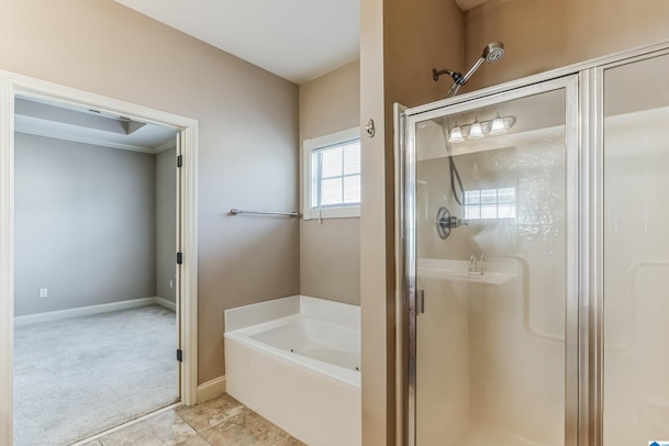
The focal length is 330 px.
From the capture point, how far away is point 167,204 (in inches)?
203

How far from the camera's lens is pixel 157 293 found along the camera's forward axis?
213 inches

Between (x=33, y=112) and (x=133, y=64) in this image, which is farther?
(x=33, y=112)

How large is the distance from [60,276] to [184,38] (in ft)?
13.2

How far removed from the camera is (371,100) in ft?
5.04

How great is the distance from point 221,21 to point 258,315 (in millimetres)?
2244

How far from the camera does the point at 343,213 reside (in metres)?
2.79

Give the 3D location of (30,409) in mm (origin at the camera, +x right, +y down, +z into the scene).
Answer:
(-2108, 1290, 2282)

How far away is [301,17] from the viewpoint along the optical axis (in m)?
2.19

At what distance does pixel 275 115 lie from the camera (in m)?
2.96

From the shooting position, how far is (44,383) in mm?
2670

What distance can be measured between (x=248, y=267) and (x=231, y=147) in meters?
0.99

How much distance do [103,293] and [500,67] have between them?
18.7ft

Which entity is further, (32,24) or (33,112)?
(33,112)

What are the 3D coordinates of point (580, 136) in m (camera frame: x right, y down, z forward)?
(0.93, -0.33, 1.22)

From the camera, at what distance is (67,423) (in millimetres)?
2123

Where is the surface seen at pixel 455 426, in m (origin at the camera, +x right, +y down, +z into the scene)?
(0.69, 1.16, 1.85)

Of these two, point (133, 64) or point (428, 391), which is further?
point (133, 64)

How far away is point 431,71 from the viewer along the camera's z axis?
5.91 ft

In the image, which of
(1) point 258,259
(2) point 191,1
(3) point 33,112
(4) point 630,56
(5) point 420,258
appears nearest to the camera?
(4) point 630,56

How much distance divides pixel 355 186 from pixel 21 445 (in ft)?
8.79

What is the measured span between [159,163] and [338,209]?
3.94m

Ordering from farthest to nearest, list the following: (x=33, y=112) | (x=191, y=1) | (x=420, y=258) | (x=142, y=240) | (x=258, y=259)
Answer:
(x=142, y=240), (x=33, y=112), (x=258, y=259), (x=191, y=1), (x=420, y=258)
